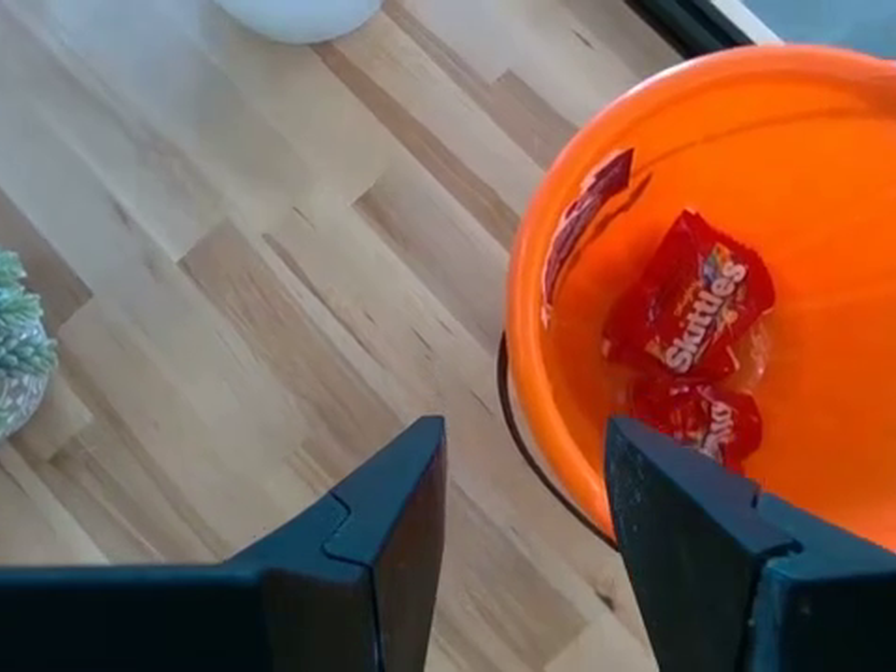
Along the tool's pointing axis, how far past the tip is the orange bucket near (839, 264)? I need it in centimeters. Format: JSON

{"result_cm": 15}

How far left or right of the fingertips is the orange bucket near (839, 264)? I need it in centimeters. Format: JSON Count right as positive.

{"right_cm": 14}

